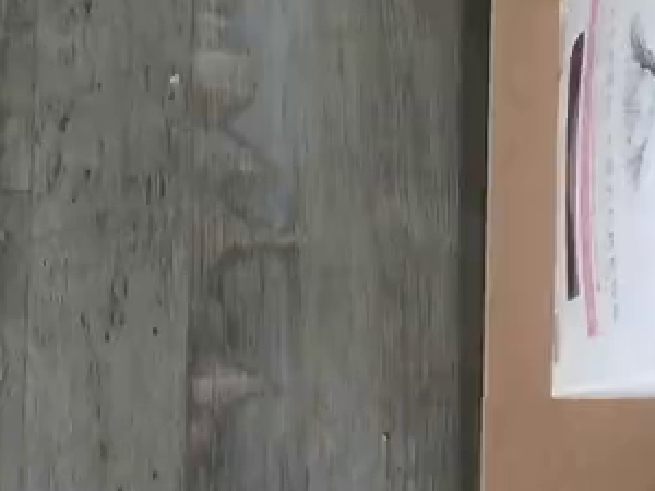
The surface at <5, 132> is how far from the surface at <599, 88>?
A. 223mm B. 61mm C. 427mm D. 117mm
A.
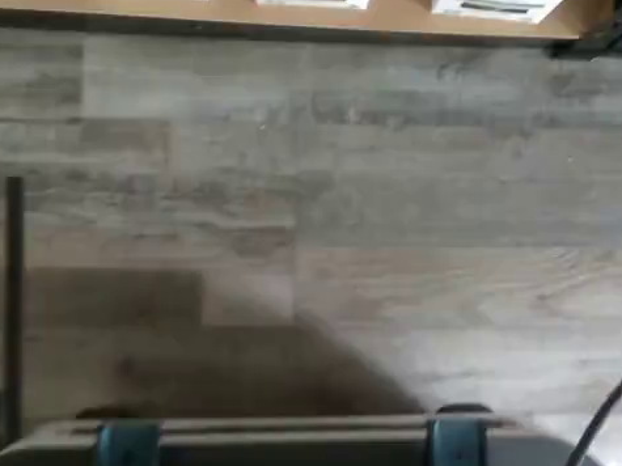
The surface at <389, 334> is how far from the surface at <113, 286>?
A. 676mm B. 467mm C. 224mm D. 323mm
D.
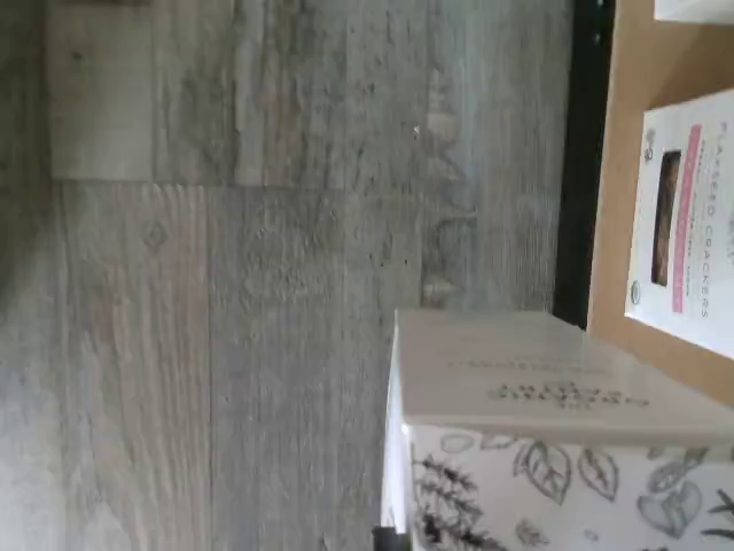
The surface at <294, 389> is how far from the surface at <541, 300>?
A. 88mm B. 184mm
B.
